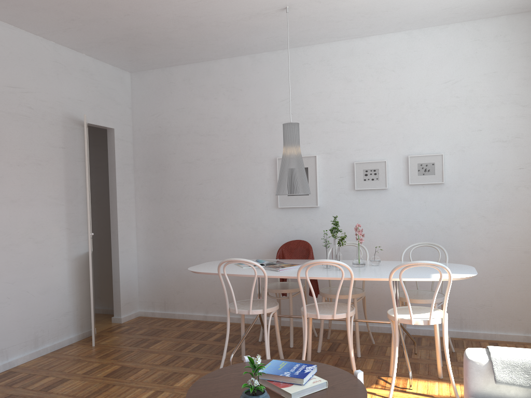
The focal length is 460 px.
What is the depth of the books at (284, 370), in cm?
165.3
